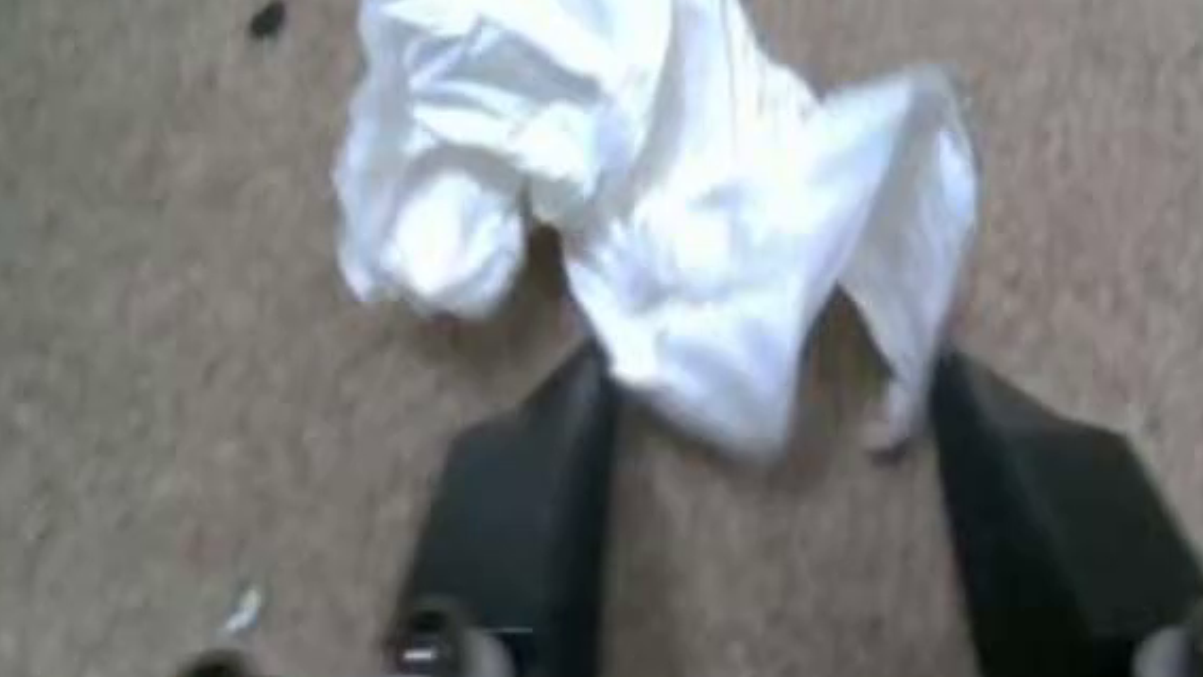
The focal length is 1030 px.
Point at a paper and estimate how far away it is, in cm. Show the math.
Location: (569, 77)
Edges: (361, 25), (957, 272)
Size in the image = √((957 - 361)² + (272 - 25)²) = 645 px
Real size ≈ 7.8 cm
Depth = focal length · real size / size in the image = 1030 · 7.8 / 645 = 12.5 cm
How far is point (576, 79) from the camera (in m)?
0.126
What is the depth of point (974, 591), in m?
0.114
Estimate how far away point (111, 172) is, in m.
0.135
